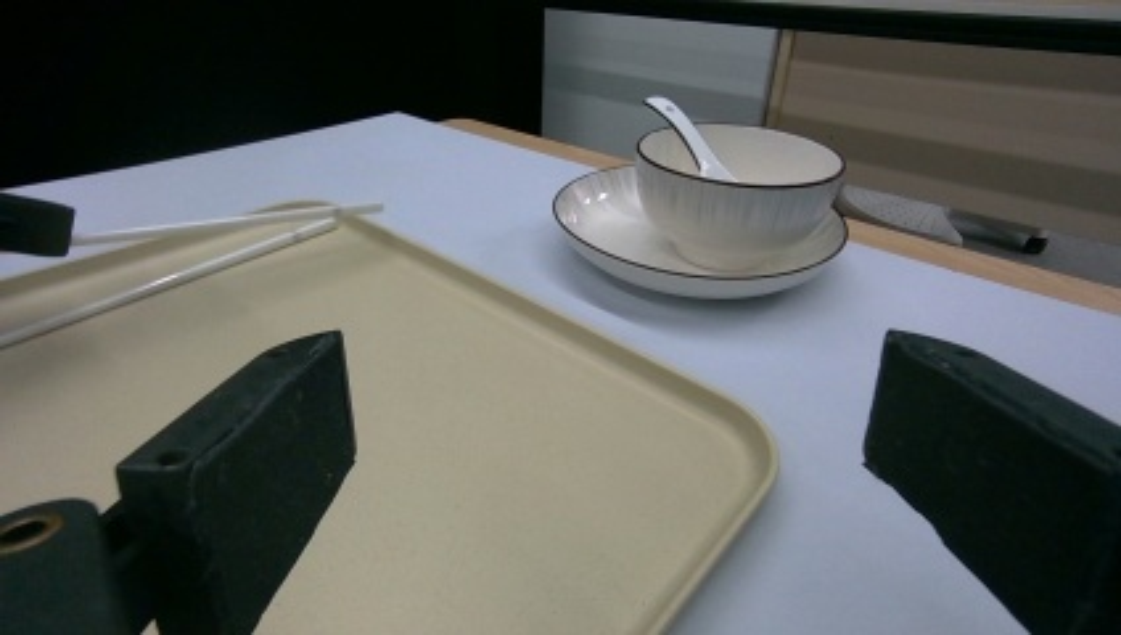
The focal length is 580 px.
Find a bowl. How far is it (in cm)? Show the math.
Position in the image: (731, 223)
Endpoints: (641, 198), (834, 198)
Apparent size = 834 - 641 = 193 px
Physical size: about 10.1 cm
Depth = focal length * physical size / apparent size = 580 * 10.1 / 193 = 30.4 cm
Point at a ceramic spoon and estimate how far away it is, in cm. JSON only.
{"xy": [664, 109], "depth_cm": 37.1}
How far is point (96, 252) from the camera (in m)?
0.370
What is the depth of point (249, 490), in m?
0.064
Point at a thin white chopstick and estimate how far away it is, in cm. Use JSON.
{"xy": [313, 231], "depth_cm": 38.7}
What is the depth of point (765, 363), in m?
0.278
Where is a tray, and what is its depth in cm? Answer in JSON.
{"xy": [561, 477], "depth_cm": 21.4}
